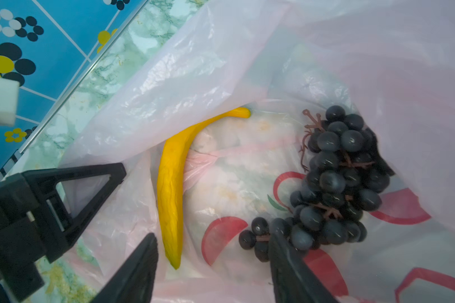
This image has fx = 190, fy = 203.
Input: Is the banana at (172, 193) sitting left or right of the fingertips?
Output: Left.
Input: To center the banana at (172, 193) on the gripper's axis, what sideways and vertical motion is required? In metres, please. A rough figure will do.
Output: Left by 0.04 m, down by 0.06 m.
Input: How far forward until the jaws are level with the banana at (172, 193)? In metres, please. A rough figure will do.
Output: 0.10 m.
